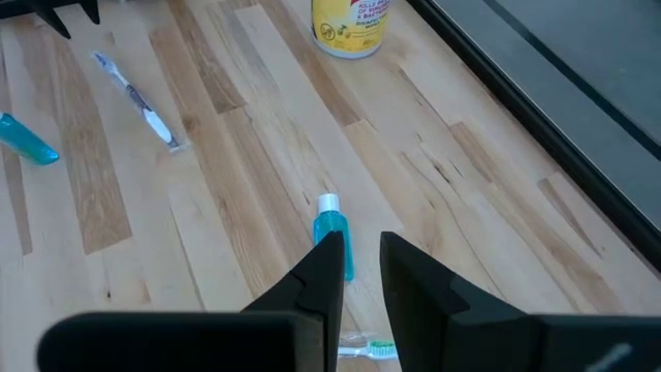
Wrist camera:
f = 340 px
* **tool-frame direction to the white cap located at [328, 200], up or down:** Down.
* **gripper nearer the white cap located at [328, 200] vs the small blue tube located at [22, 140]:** The white cap.
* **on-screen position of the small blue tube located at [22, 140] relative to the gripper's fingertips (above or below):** Above.
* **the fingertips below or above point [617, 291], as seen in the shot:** Above.
